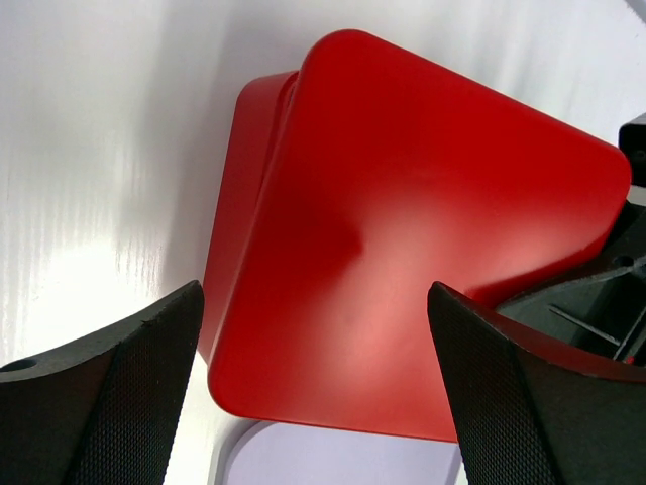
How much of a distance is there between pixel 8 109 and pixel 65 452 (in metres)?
0.17

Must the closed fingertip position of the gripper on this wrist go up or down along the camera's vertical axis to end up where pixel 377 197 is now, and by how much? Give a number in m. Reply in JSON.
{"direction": "up", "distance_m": 0.039}

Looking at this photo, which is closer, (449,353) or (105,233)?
(449,353)

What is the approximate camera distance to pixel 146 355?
99 mm

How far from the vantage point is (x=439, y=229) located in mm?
184

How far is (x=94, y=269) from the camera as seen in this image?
208 mm

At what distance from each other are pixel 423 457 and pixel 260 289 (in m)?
0.37

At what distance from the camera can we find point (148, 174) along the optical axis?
21.2 centimetres

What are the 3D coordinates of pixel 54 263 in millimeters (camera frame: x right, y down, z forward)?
(-136, 9, 197)

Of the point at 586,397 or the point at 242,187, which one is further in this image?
the point at 242,187

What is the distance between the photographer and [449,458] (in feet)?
1.52

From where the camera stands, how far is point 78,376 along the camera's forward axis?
7.2cm

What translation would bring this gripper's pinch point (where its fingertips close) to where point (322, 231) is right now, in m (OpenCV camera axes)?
(0.003, -0.024, 0.020)

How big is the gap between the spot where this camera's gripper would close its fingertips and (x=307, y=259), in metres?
0.02

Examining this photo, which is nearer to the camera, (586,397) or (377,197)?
(586,397)

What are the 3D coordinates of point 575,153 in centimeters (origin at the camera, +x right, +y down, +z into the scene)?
(12.5, -4.5, 19.4)

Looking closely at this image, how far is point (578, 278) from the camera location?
0.20 metres

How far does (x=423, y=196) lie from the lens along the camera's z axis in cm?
17.8

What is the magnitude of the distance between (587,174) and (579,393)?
175mm

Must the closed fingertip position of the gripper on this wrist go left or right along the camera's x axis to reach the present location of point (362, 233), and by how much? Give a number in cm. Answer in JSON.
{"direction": "right", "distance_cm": 2.0}

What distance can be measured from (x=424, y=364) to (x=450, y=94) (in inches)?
5.08

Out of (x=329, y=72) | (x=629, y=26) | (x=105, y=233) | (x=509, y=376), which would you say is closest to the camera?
(x=509, y=376)

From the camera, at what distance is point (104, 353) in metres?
0.08

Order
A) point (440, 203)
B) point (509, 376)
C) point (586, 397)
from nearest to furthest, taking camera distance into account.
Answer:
point (586, 397) → point (509, 376) → point (440, 203)

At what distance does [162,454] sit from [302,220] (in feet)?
0.31

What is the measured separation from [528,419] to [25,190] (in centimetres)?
21.8

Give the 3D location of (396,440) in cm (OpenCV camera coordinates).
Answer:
(7.3, 19.6, 39.6)
